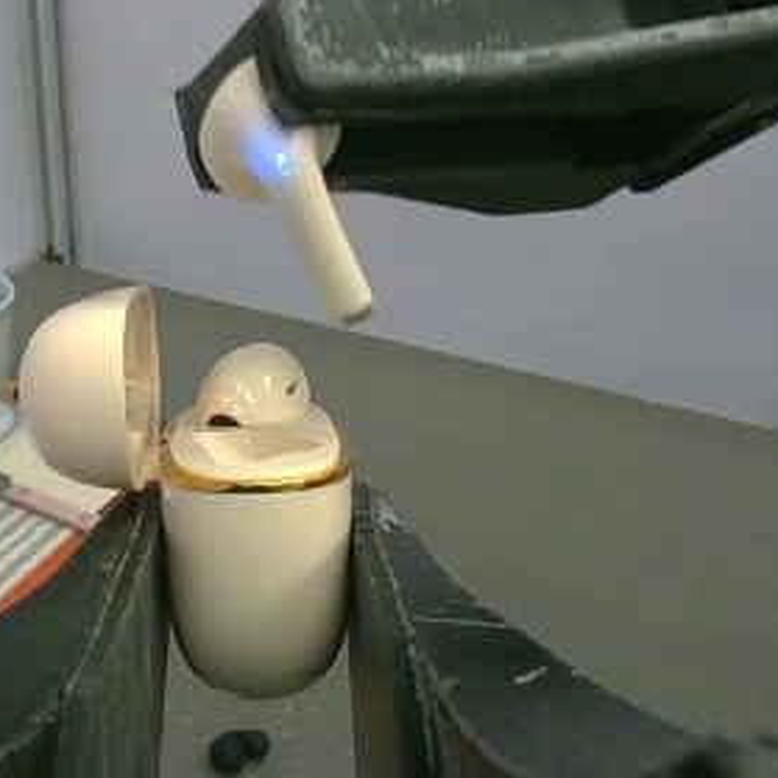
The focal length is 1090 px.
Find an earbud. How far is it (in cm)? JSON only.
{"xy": [252, 389], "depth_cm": 12.5}
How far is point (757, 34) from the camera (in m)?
0.136
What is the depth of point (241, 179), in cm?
12.7
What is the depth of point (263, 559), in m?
0.118
